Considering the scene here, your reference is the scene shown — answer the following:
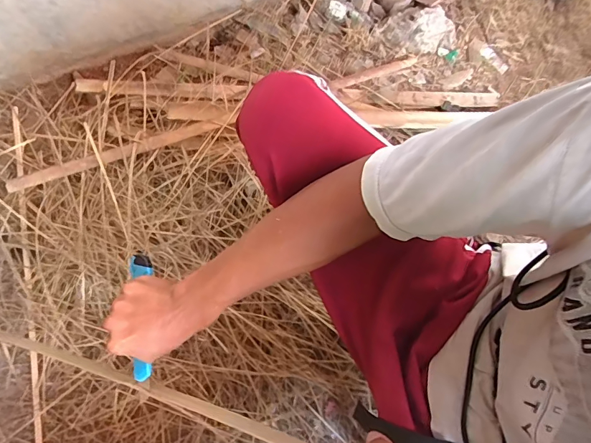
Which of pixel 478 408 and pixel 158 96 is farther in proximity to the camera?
pixel 158 96

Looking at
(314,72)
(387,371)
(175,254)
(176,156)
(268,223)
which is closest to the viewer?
(268,223)

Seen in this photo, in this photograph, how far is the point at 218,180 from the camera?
0.812m

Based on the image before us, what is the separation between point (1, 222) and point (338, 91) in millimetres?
735

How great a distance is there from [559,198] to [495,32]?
833mm

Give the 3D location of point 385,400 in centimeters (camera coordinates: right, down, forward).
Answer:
(10.9, 21.6, 48.3)

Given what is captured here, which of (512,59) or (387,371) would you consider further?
(512,59)

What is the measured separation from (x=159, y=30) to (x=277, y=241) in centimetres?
71.6

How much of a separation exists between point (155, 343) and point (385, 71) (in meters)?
0.728

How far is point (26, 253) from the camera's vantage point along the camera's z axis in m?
0.778

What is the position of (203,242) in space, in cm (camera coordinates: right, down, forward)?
(-17.1, 3.9, 74.1)

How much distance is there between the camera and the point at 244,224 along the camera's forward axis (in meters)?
0.766

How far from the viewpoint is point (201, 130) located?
785 mm

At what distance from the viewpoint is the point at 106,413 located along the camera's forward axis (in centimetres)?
73.5

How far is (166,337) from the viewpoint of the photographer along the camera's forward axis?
43.7cm

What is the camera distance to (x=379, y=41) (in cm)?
89.7

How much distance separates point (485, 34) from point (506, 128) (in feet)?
2.563

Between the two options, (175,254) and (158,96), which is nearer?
(175,254)

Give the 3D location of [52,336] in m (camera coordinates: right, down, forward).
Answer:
(-0.439, 0.208, 0.723)

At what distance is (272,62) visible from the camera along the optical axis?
85.6cm

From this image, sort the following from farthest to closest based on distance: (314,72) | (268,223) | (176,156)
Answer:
(314,72) > (176,156) > (268,223)

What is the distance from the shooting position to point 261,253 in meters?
0.400

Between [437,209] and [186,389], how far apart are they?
0.599 metres
